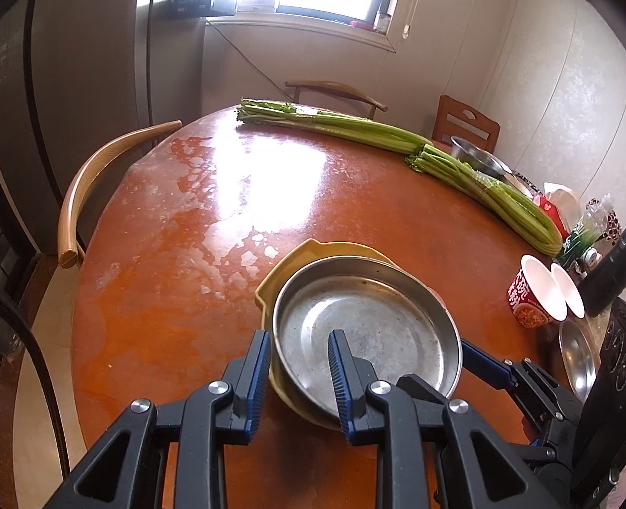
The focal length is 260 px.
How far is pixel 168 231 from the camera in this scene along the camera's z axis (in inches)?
9.48

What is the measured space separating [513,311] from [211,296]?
0.37 meters

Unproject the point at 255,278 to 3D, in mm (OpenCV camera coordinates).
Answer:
(-51, 21, 228)

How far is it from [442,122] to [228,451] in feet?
4.53

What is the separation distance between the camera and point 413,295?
0.20 m

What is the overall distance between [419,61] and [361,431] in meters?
1.53

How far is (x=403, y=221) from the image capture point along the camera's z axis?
1.122 feet

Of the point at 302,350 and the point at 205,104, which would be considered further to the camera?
the point at 205,104

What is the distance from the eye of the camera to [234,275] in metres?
0.23

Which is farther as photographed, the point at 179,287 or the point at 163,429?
the point at 179,287

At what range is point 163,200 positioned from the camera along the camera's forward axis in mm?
270

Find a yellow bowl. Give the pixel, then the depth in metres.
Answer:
(305, 251), 0.199 metres

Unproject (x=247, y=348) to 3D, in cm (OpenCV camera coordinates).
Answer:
(-4.9, 7.0, 18.3)

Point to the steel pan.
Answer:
(366,335)

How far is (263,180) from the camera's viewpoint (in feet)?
1.09

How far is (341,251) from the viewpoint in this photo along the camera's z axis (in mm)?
215

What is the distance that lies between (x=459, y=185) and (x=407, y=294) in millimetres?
389

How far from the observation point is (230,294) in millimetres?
211

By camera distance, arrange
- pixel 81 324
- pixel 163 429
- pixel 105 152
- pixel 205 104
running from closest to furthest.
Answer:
pixel 163 429 < pixel 81 324 < pixel 105 152 < pixel 205 104
